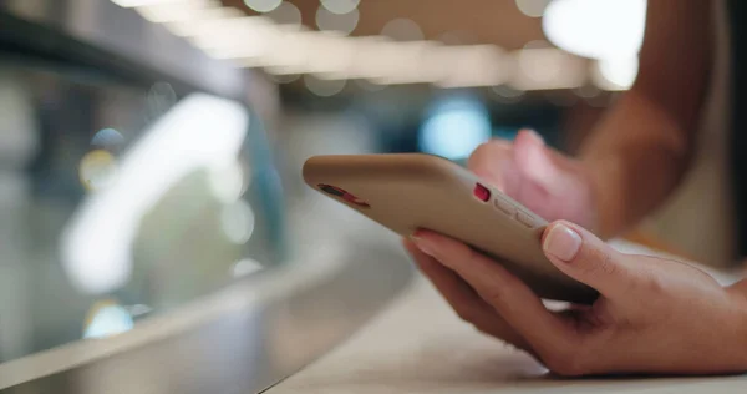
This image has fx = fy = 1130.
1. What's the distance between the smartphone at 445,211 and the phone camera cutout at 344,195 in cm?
Around 4 centimeters
